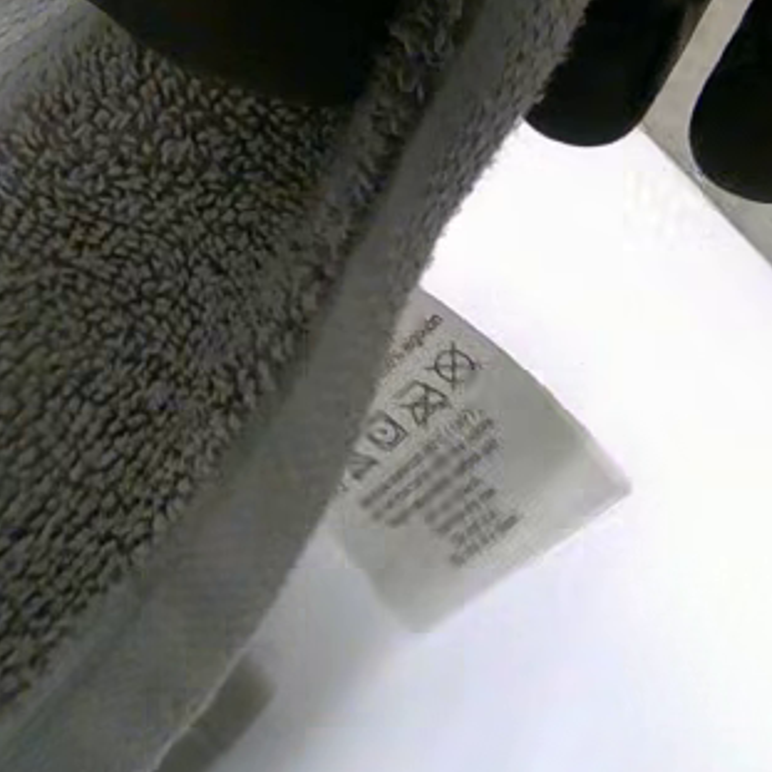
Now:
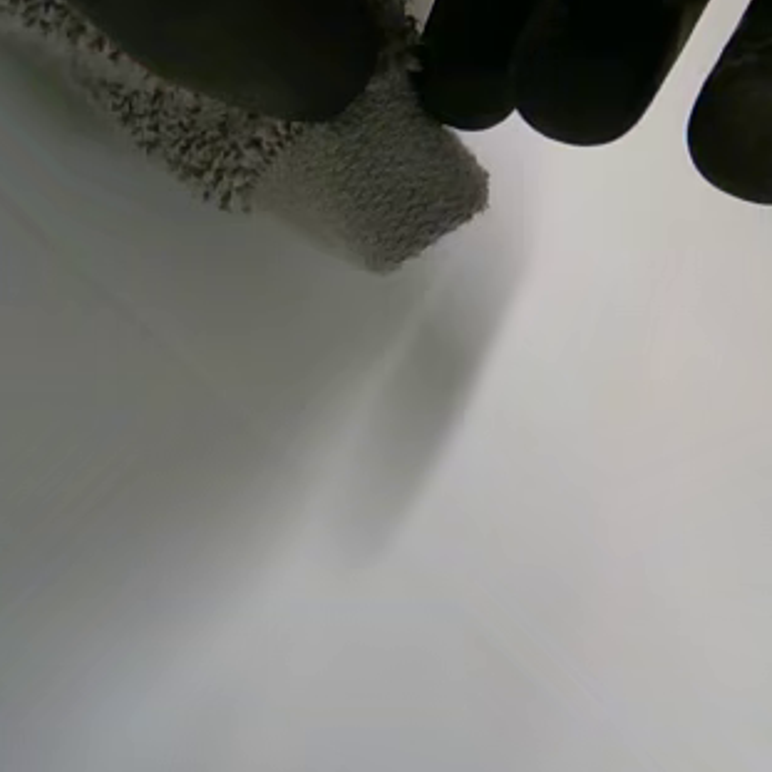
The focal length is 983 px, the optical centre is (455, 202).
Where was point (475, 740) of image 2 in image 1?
out of view
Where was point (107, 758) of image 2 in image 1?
out of view
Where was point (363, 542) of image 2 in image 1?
out of view
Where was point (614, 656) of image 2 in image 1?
out of view
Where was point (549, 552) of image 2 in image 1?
out of view
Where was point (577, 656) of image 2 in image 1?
out of view
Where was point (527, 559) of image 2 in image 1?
out of view
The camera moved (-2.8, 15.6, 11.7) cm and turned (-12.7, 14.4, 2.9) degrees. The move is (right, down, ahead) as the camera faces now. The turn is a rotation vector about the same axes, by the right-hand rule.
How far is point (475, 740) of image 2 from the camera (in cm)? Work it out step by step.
Same point in image 1: out of view, so can't triangulate
Depth ≈ 15.7 cm
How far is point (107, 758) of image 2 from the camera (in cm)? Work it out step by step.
Same point in image 1: out of view, so can't triangulate
Depth ≈ 11.7 cm
